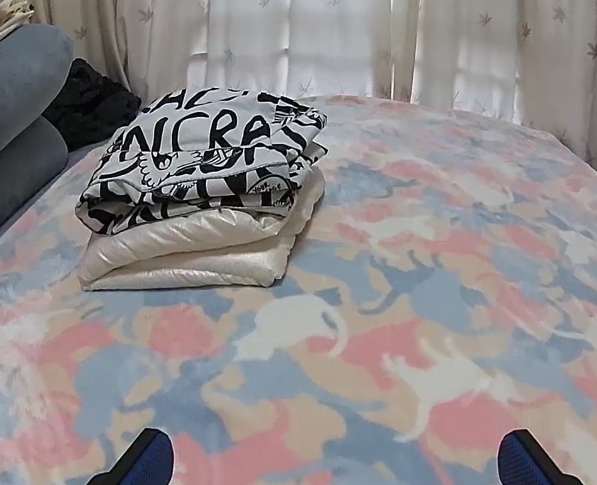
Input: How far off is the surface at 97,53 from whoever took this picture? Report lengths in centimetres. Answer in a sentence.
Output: The surface at 97,53 lies at roughly 127.3 cm from the camera.
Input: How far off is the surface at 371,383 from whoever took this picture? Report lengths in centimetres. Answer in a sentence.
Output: The surface at 371,383 lies at roughly 34.7 cm from the camera.
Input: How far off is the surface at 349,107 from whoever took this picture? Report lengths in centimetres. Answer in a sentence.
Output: The surface at 349,107 lies at roughly 122.2 cm from the camera.
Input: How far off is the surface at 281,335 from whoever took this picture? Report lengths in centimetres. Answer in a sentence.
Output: The surface at 281,335 lies at roughly 40.4 cm from the camera.
